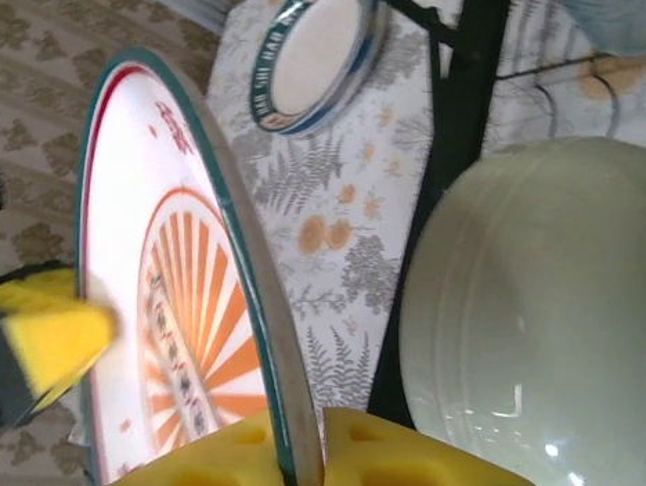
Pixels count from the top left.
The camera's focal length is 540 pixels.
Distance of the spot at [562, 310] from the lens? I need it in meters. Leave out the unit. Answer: 0.16
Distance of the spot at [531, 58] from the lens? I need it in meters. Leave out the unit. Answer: 0.39
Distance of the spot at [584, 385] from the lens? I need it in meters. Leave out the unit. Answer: 0.16
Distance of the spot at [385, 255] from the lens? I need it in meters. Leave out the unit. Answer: 0.45
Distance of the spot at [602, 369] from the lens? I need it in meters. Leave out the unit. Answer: 0.16
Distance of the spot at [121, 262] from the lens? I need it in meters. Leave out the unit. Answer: 0.21
